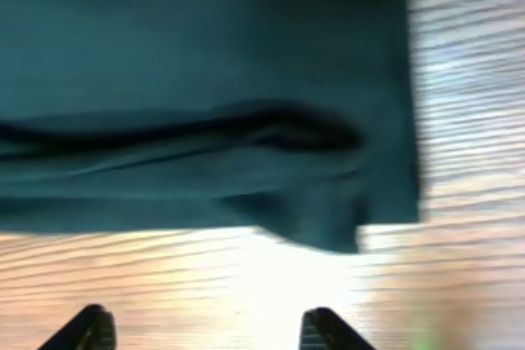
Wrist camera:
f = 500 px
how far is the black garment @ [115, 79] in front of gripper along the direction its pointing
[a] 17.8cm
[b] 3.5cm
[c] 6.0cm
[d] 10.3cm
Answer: [d] 10.3cm
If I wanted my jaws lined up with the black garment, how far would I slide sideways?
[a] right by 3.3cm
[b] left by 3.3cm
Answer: [b] left by 3.3cm
